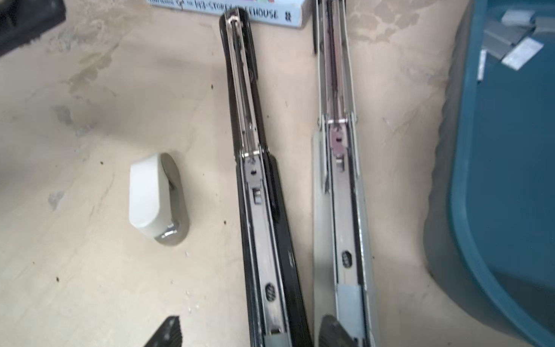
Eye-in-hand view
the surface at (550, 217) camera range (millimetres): 164
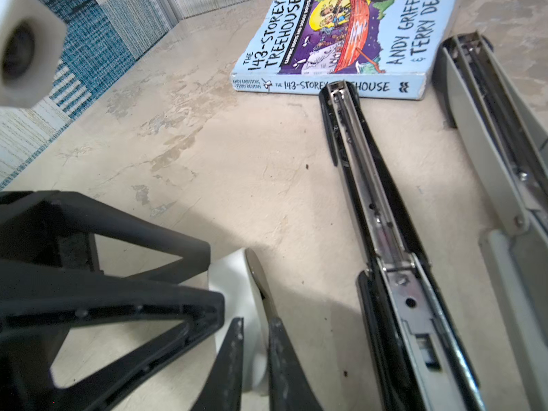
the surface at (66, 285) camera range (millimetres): 62
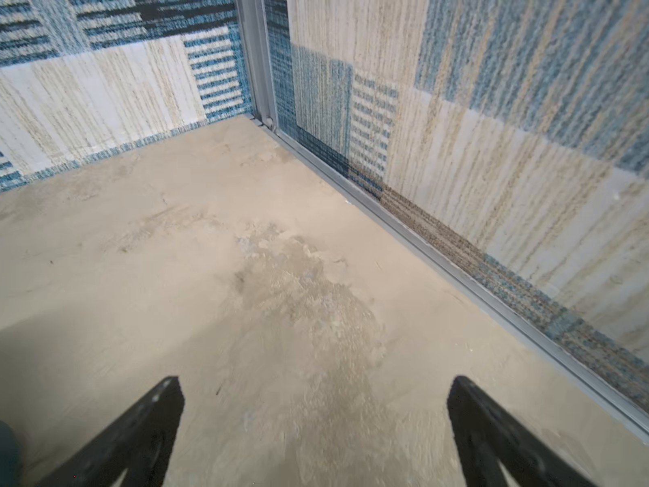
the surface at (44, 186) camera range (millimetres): 321
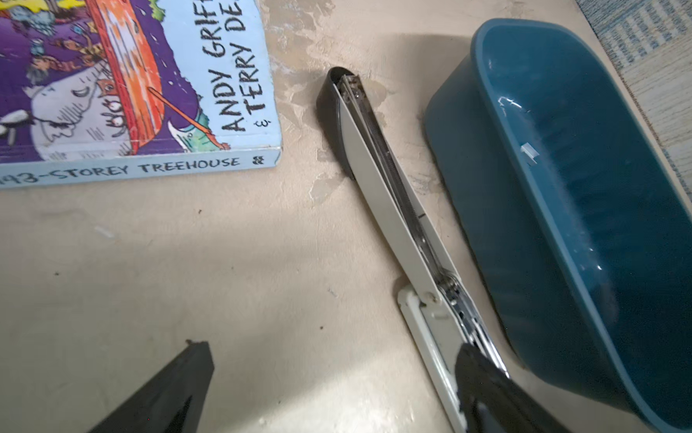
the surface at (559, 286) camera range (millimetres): 147
